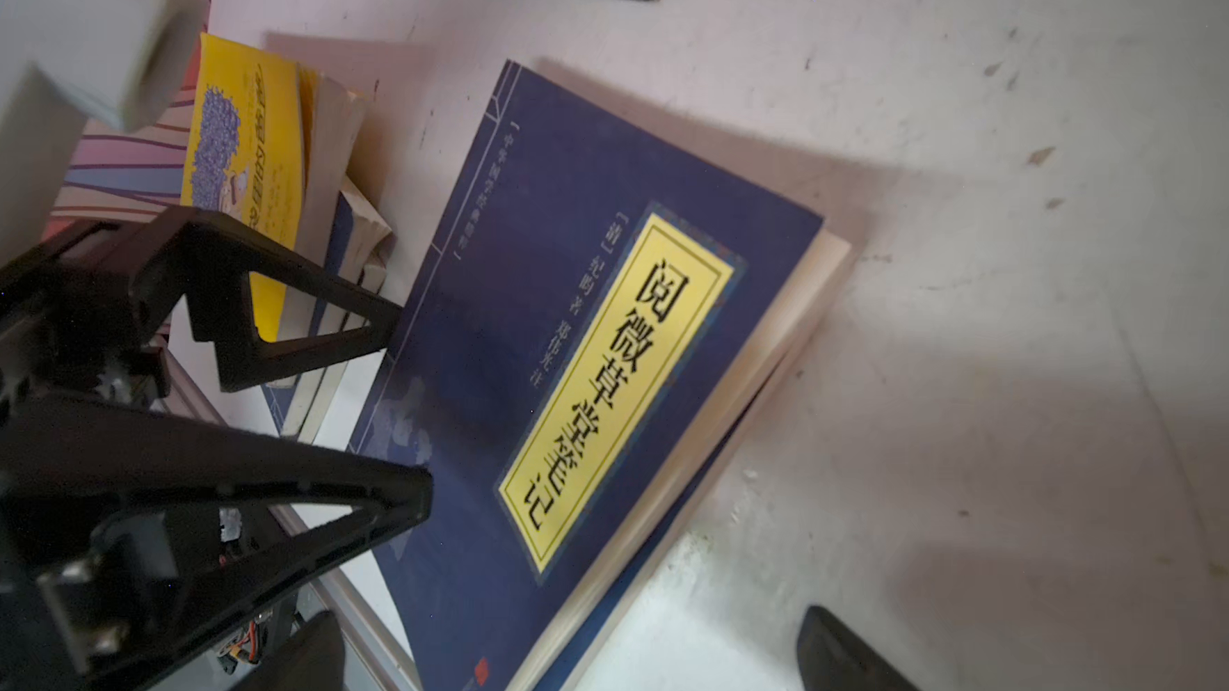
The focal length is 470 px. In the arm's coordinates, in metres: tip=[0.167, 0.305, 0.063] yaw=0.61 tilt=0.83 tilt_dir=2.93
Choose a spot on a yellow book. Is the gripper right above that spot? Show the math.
Yellow book: at (246, 130)
Spot straight below the gripper: (684, 570)
Error right in the picture: about -0.236 m
Error up in the picture: about 0.191 m
Picture right, in the arm's axes = (cos(yaw), sin(yaw)) = (cos(0.61), sin(0.61)) = (0.820, 0.573)
Picture up, in the arm's axes = (-sin(yaw), cos(yaw)) = (-0.573, 0.820)
Move = error right * picture right + error up * picture up = -0.236 * (0.820, 0.573) + 0.191 * (-0.573, 0.820) = (-0.303, 0.021) m
Goal = tip + move = (0.167, 0.305) + (-0.303, 0.021) = (-0.136, 0.326) m
Length of the move = sqrt((-0.303)^2 + 0.021^2) = 0.304 m
Lined up (within 0.02 m)? 0.304 >= 0.02, so no
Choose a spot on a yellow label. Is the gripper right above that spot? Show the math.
Yellow label: at (673, 278)
Spot straight below the gripper: (684, 570)
Error right in the picture: about 0.011 m, ignoring height (the point only appears left of the landing spot because of the viewpoint)
Error up in the picture: about 0.074 m
Picture right, in the arm's axes = (cos(yaw), sin(yaw)) = (cos(0.61), sin(0.61)) = (0.820, 0.573)
Picture up, in the arm's axes = (-sin(yaw), cos(yaw)) = (-0.573, 0.820)
Move = error right * picture right + error up * picture up = 0.011 * (0.820, 0.573) + 0.074 * (-0.573, 0.820) = (-0.033, 0.067) m
Goal = tip + move = (0.167, 0.305) + (-0.033, 0.067) = (0.134, 0.372) m
Length of the move = sqrt((-0.033)^2 + 0.067^2) = 0.075 m
Lined up (within 0.02 m)? 0.075 >= 0.02, so no
